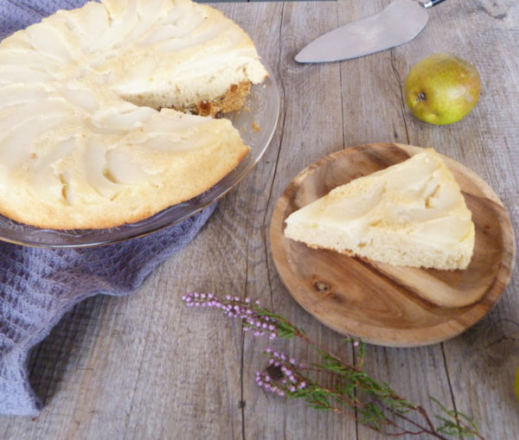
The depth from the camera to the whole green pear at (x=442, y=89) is 0.641 meters.
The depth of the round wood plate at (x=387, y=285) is 0.542 meters.
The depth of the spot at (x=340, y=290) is 0.540 meters.
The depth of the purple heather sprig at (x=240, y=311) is 0.547 meters.
